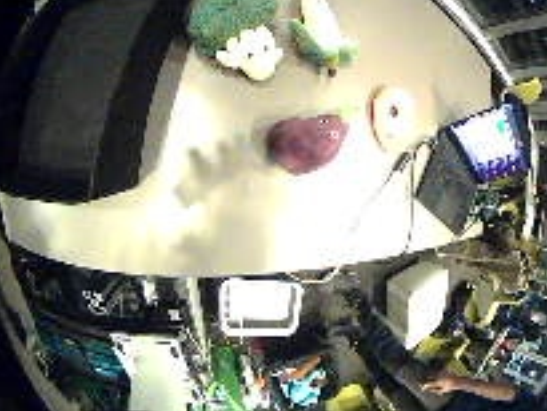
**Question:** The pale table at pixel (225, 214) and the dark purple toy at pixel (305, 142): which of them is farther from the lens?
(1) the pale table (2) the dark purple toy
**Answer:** (1) the pale table

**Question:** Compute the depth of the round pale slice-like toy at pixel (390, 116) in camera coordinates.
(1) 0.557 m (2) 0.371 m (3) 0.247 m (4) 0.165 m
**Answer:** (2) 0.371 m

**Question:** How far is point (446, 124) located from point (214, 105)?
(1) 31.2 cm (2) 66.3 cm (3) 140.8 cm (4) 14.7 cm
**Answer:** (2) 66.3 cm

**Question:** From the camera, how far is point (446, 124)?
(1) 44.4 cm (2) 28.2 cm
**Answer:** (1) 44.4 cm

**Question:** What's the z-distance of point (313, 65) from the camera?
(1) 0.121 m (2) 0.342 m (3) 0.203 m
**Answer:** (2) 0.342 m

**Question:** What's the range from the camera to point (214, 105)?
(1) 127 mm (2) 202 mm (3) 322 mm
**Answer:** (3) 322 mm

